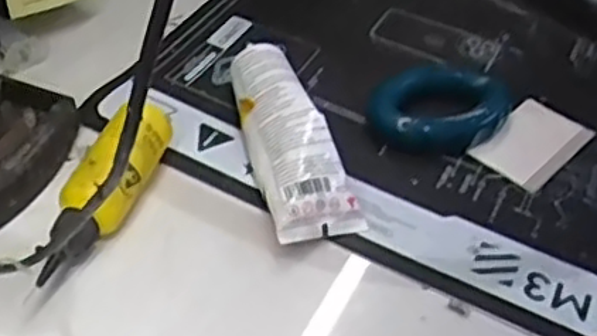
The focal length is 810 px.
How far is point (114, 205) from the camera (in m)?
0.423
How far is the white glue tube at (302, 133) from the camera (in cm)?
48.9
